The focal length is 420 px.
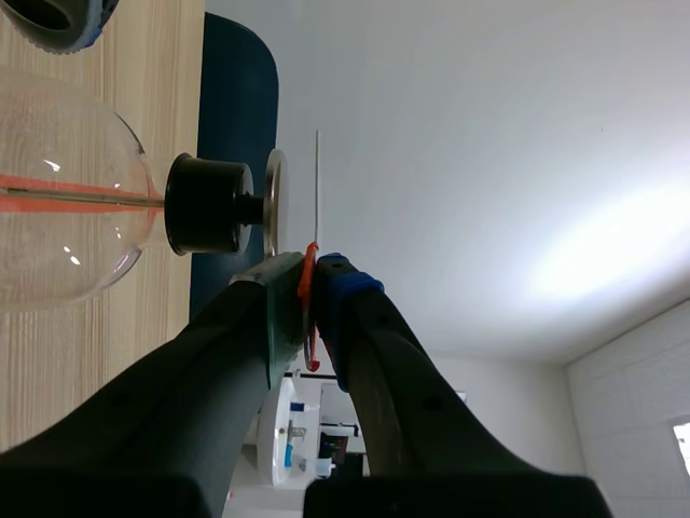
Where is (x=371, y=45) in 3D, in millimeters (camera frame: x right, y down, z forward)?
(44, -468, 932)

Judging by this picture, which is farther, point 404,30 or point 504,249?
point 504,249

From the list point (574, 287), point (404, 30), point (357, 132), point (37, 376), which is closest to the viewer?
point (37, 376)

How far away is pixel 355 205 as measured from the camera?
4.628 ft

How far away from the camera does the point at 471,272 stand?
68.11 inches

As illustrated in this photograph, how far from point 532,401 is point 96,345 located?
2.668 m

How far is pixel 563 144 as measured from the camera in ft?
3.749

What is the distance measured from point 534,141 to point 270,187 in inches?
45.47

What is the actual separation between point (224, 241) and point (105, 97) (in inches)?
9.45

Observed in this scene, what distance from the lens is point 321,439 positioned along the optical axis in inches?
100.72

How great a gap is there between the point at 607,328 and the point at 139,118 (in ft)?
7.722

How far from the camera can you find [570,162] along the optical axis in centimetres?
119.5

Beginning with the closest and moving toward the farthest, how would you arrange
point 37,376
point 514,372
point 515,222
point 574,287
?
point 37,376 → point 515,222 → point 574,287 → point 514,372

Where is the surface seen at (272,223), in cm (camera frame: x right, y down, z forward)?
(-2.9, -1.2, 15.7)

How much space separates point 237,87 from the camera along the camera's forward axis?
584 millimetres

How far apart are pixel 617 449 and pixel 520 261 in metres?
1.295

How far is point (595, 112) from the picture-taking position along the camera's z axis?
3.443ft

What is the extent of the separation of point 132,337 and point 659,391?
2288 mm

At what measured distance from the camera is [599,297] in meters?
1.850

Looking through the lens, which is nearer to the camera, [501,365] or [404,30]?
[404,30]

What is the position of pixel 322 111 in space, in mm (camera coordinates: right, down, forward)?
(-74, -374, 1090)

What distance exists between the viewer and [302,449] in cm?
237.5

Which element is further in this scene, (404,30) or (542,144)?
(542,144)
